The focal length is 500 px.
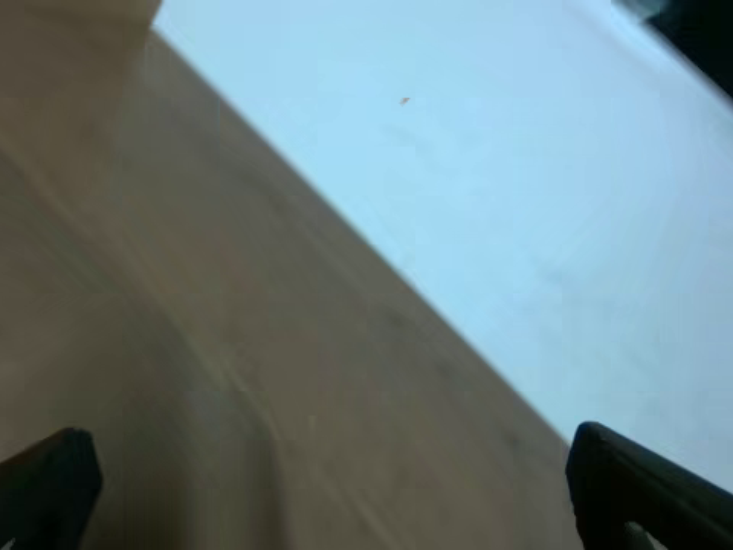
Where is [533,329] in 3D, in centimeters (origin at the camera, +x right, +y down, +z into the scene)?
(20.5, 6.7, 63.4)

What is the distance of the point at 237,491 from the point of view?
317mm

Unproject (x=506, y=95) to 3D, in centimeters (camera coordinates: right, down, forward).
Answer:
(15.1, -19.6, 55.7)

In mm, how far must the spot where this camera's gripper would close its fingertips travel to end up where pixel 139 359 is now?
278

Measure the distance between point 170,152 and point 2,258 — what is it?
9.44 inches

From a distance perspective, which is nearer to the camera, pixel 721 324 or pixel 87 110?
pixel 87 110

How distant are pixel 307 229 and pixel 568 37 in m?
0.34

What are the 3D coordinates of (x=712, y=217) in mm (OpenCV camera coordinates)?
(347, -58, 529)

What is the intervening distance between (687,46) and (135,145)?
0.55m

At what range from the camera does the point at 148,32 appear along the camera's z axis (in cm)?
65.8

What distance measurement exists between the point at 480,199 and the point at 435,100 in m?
0.13

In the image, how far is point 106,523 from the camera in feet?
0.83

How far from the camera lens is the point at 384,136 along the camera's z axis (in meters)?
0.62

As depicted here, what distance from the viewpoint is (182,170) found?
0.51m

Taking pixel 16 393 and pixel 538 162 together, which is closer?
pixel 16 393

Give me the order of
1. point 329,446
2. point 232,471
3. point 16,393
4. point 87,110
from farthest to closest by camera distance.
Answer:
point 87,110, point 329,446, point 232,471, point 16,393

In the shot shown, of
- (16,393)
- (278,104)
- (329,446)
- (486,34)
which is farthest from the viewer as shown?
(278,104)

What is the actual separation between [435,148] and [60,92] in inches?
16.08

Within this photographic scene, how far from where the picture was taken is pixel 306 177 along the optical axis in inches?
26.58

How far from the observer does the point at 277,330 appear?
1.451ft

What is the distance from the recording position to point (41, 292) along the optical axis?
0.31 metres

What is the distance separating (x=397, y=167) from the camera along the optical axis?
0.63 meters

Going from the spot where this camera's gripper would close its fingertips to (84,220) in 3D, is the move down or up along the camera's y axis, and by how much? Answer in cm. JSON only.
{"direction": "up", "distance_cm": 7.7}

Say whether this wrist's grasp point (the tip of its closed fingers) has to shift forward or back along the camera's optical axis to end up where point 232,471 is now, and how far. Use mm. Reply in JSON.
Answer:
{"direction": "forward", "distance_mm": 229}

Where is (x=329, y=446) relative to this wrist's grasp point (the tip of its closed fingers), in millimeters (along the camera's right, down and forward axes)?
(-21, 103, 300)

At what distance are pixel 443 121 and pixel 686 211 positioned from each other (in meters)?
0.27

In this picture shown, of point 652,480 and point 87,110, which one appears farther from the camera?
point 87,110
